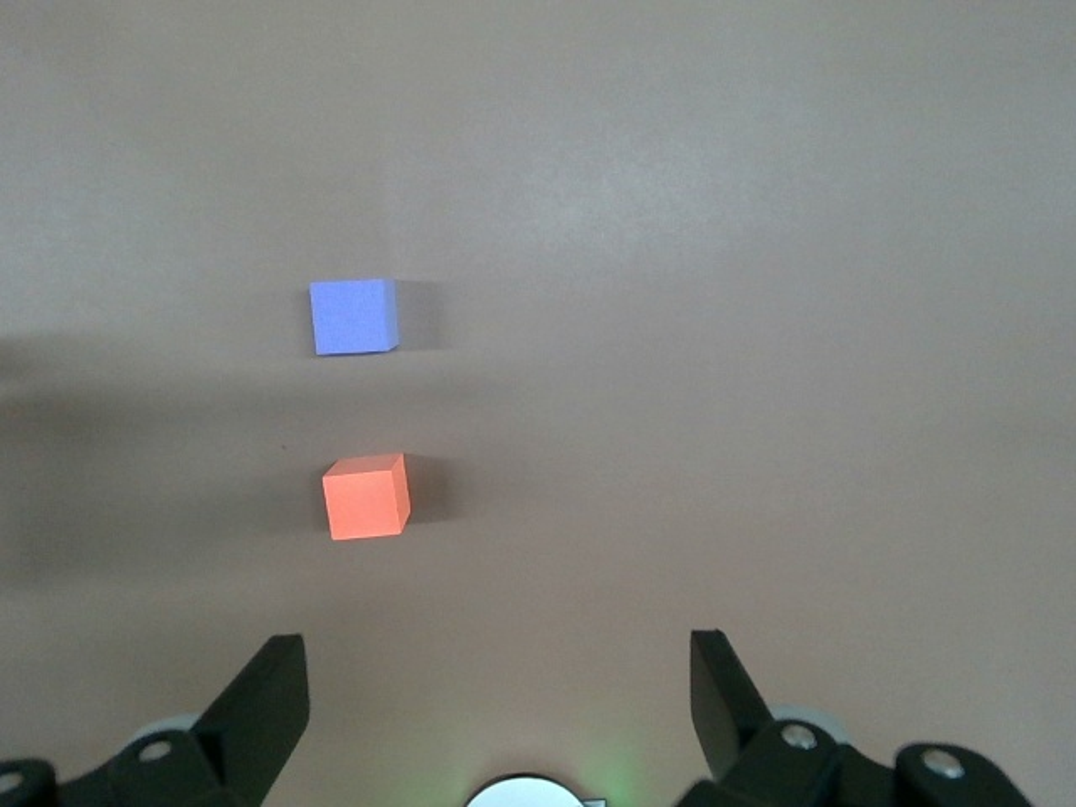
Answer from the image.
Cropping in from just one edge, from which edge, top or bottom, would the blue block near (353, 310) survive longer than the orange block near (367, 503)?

Bottom.

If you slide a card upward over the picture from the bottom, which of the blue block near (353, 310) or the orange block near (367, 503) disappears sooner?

The orange block.

